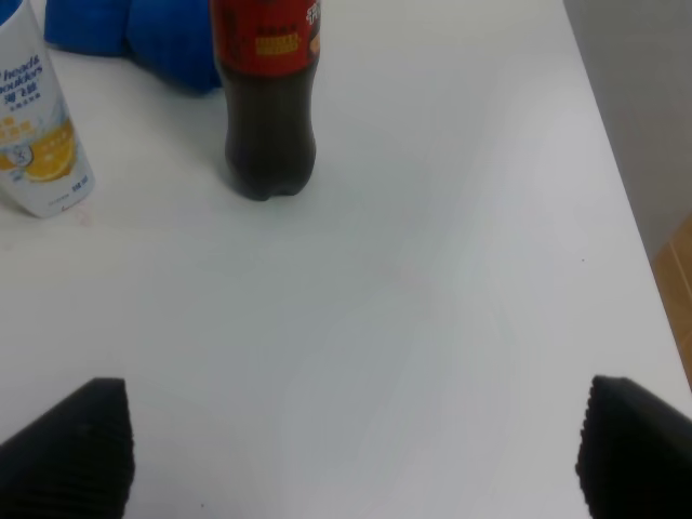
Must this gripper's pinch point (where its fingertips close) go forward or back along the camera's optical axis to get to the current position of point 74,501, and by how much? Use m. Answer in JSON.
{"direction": "back", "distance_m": 0.023}

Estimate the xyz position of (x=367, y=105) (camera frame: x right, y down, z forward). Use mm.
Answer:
(19, -127, 525)

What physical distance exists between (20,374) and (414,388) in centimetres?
22.7

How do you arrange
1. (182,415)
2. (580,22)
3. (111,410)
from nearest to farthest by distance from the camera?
(111,410) < (182,415) < (580,22)

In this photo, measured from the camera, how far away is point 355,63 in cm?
55.6

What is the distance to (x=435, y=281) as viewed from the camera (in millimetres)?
428

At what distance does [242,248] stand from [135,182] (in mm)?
98

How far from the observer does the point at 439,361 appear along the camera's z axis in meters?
0.394

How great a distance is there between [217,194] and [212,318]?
103 mm

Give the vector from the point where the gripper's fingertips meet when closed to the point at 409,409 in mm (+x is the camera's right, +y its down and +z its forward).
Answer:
(33, 53, 255)

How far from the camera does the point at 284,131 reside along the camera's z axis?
410mm

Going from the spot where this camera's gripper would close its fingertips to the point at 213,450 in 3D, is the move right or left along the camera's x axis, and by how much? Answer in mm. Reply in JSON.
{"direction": "left", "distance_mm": 75}

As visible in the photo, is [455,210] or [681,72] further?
[681,72]

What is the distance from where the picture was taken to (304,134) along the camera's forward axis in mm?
429

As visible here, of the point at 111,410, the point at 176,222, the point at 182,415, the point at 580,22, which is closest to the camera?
the point at 111,410

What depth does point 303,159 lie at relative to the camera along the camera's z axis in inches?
17.50

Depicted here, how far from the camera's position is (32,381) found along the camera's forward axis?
374 mm

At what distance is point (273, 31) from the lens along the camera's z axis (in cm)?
33.8

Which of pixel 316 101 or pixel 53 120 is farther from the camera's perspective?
pixel 316 101

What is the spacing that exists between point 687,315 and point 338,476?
1.197m

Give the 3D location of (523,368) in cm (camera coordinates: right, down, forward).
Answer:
(10.9, 6.3, 39.4)

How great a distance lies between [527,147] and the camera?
50.4 centimetres

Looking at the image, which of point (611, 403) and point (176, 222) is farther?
point (176, 222)

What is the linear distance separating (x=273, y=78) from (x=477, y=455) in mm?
237

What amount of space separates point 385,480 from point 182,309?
6.33 inches

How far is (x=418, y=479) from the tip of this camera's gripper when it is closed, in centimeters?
25.0

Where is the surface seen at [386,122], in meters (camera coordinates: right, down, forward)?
(0.034, -0.111, 0.515)
